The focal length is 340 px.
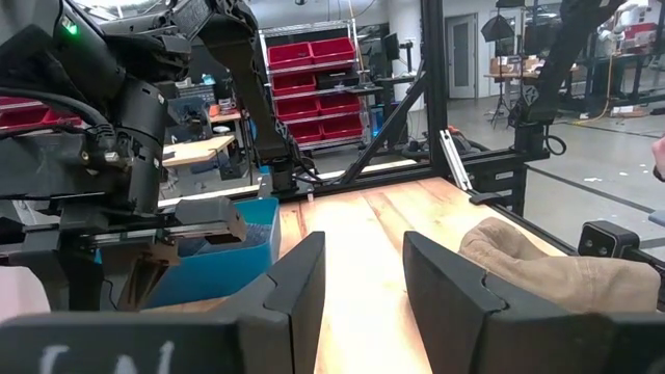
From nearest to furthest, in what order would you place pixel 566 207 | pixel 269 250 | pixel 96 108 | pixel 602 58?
pixel 96 108 < pixel 269 250 < pixel 566 207 < pixel 602 58

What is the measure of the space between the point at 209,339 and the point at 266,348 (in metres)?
0.015

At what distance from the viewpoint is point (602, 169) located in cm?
332.8

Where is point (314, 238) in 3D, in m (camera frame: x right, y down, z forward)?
(-0.006, 0.014, 0.099)

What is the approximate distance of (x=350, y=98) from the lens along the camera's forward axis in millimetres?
4918

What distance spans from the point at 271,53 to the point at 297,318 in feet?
17.038

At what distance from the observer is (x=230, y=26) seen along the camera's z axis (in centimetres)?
48.7

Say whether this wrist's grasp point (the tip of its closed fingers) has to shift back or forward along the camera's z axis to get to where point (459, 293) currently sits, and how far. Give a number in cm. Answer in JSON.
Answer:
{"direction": "back", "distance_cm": 4.1}

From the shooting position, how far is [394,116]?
2.520ft

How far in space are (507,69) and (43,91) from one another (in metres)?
5.451

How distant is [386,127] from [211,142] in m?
1.959

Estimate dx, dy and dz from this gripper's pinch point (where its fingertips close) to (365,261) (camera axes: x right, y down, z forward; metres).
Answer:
(0.034, 0.085, 0.384)

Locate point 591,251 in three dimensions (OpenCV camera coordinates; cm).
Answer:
(30.7, 7.4, 39.8)

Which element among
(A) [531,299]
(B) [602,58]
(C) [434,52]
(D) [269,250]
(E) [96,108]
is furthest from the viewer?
(B) [602,58]

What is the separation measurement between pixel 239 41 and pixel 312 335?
520 mm

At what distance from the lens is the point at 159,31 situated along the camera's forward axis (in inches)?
11.14

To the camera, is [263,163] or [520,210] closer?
[263,163]

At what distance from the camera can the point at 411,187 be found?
0.774 metres

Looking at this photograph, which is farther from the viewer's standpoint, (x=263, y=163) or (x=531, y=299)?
(x=263, y=163)

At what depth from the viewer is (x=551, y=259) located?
0.342 m

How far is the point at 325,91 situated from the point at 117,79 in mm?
4780

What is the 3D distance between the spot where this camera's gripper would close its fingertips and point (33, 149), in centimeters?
19.1

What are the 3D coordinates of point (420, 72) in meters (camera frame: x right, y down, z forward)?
(0.189, -0.262, 0.745)

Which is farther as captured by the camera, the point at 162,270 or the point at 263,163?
the point at 263,163

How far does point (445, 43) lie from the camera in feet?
2.360

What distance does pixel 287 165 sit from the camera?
0.757 metres

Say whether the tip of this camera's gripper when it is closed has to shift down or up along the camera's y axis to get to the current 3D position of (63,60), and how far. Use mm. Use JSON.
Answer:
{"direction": "up", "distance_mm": 98}
